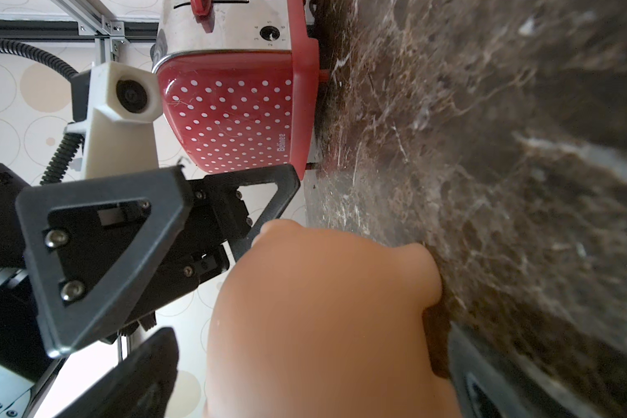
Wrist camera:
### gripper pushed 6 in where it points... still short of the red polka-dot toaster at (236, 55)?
Yes

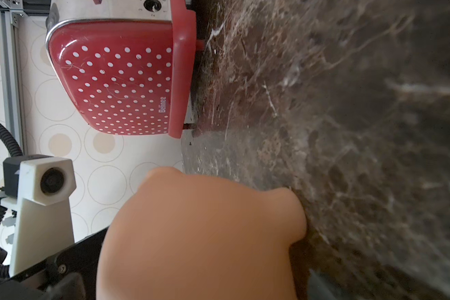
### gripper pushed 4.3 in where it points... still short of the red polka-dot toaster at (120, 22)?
Yes

